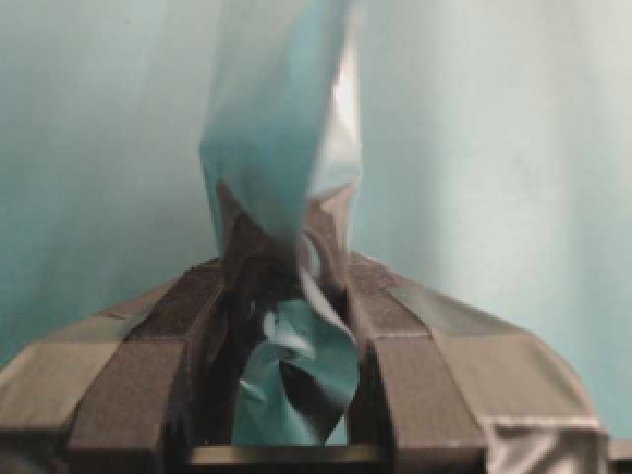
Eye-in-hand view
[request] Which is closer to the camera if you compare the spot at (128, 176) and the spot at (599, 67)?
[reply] The spot at (128, 176) is nearer.
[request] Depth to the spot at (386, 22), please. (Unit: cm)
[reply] 21.3 cm or so.
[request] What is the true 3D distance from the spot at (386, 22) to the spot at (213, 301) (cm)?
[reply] Roughly 14.4 cm in a straight line.
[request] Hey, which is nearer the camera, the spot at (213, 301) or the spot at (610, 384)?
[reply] The spot at (213, 301) is the nearer one.
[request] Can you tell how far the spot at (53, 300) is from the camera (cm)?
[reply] About 14.9 cm from the camera.
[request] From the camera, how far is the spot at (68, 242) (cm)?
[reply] 15.7 cm or so.
